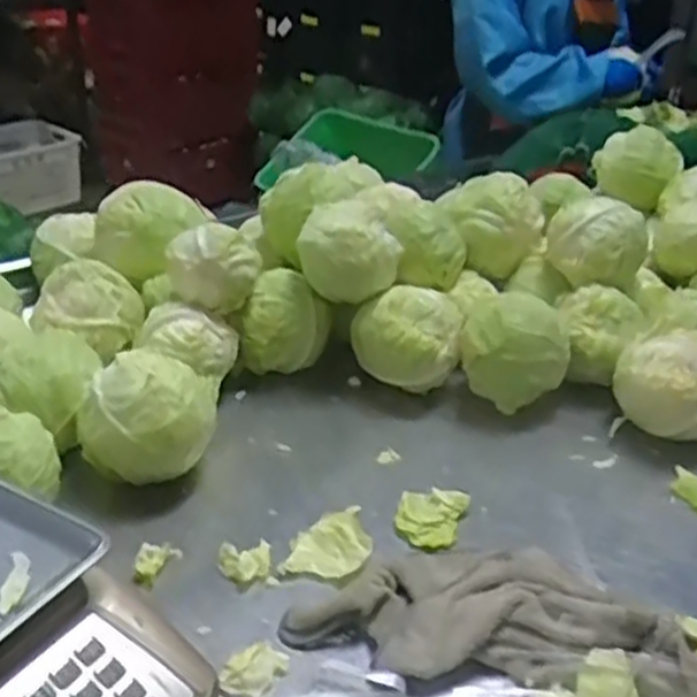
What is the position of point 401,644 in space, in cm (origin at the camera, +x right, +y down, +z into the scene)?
(4.1, 22.6, 64.3)

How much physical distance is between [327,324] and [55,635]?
530mm

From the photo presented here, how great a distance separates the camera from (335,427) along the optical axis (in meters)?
0.976

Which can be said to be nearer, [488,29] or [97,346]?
[97,346]

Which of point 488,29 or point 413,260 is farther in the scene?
point 488,29

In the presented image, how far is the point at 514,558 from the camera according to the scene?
725mm

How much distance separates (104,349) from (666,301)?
66.9cm

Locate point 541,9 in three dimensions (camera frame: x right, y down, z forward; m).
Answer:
(0.442, -0.777, 1.893)

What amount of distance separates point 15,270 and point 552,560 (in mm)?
825

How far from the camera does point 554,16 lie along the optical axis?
1.943 m

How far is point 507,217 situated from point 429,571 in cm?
50.4

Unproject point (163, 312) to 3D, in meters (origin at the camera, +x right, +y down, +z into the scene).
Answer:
(-0.206, -0.041, 0.938)

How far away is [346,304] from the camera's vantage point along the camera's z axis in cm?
100.5

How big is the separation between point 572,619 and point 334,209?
1.697 ft

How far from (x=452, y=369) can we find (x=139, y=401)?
0.351 metres

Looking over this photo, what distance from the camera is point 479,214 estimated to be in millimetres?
1045

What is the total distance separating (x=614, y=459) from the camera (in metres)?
0.896

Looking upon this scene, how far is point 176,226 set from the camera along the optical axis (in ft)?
3.464

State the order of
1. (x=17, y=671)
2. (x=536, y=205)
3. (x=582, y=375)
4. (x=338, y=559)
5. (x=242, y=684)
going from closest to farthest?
(x=17, y=671) < (x=242, y=684) < (x=338, y=559) < (x=582, y=375) < (x=536, y=205)

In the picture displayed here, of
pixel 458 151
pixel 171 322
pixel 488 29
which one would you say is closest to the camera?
pixel 171 322

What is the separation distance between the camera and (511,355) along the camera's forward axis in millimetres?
906

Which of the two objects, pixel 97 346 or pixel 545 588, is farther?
pixel 97 346

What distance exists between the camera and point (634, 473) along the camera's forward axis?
87.9 centimetres
